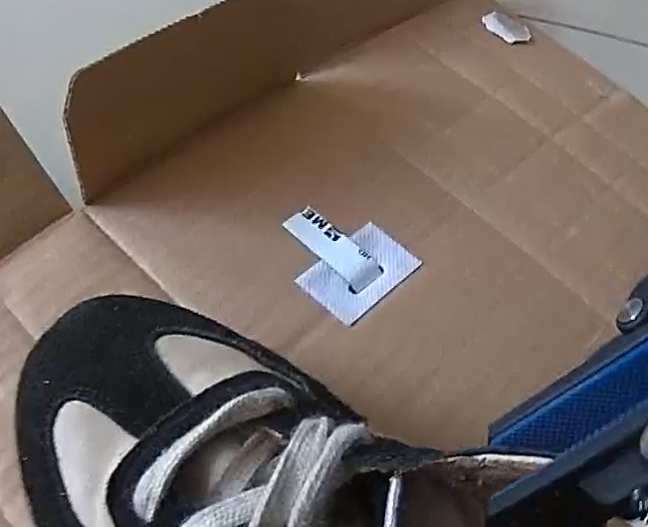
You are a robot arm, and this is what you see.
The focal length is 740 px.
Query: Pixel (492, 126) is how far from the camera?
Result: 36.3 centimetres
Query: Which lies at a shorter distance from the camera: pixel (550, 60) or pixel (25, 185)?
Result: Pixel (25, 185)
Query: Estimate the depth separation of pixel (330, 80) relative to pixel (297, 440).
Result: 19.8 centimetres
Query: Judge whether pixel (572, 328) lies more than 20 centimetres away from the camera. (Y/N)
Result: Y
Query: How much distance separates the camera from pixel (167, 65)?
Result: 29.4 centimetres
